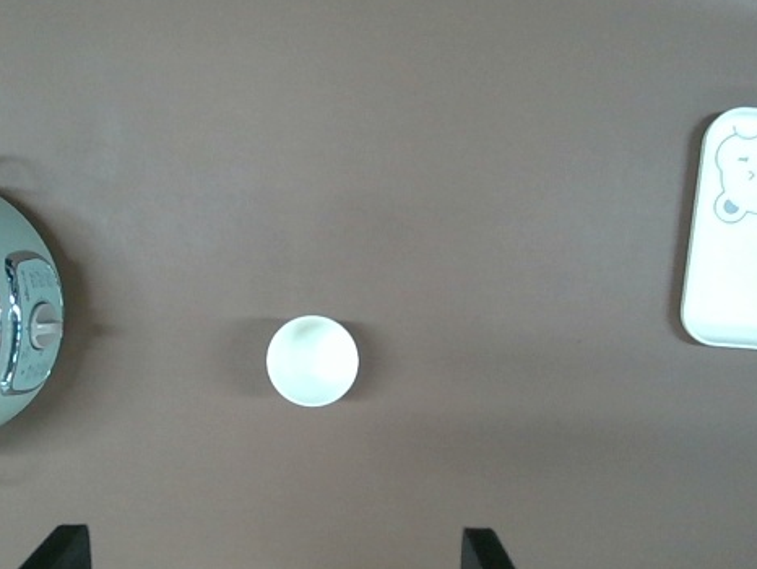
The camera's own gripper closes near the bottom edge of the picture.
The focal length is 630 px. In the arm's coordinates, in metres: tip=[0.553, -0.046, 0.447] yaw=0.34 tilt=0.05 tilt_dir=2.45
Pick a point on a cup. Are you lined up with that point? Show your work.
Cup: at (312, 353)
Where the gripper would land: (315, 374)
Error right in the picture ≈ -0.002 m
Error up in the picture ≈ 0.019 m
Picture right, in the arm's axes = (cos(yaw), sin(yaw)) = (cos(0.34), sin(0.34)) = (0.943, 0.333)
Picture up, in the arm's axes = (-sin(yaw), cos(yaw)) = (-0.333, 0.943)
Move = error right × picture right + error up × picture up = -0.002 × (0.943, 0.333) + 0.019 × (-0.333, 0.943) = (-0.008, 0.017) m
New position = tip + move = (0.553, -0.046) + (-0.008, 0.017) = (0.545, -0.029) m
Distance to move = √((-0.008)² + 0.017²) = 0.019 m
Lined up (within 0.02 m)? 0.019 < 0.02, so yes
